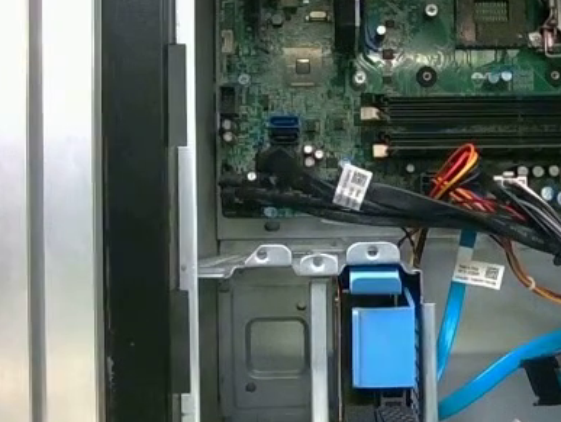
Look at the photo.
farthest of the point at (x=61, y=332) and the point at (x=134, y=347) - the point at (x=61, y=332)
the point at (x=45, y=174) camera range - 365mm
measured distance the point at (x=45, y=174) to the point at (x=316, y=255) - 237mm
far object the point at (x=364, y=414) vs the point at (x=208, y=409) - the point at (x=208, y=409)
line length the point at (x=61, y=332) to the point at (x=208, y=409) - 115mm
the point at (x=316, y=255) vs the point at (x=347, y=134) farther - the point at (x=347, y=134)
